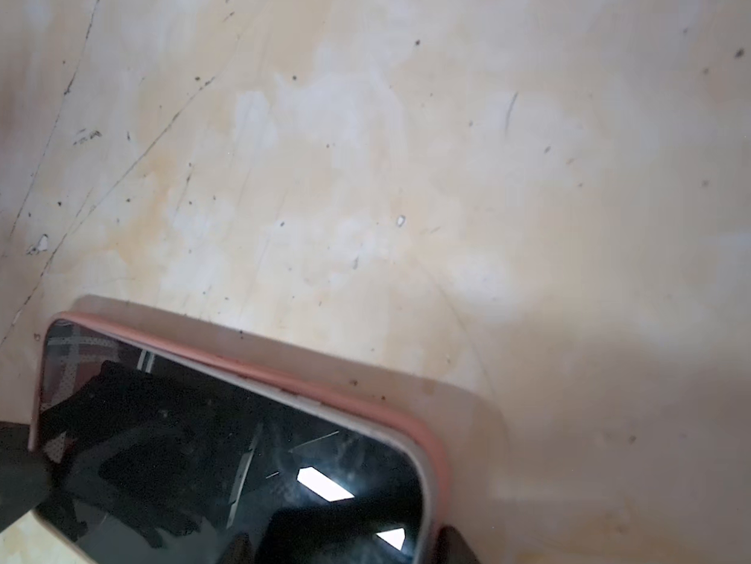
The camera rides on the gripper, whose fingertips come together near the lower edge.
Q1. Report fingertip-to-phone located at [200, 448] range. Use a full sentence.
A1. The phone located at [200, 448] is located 4.8 cm from the end effector's fingertips.

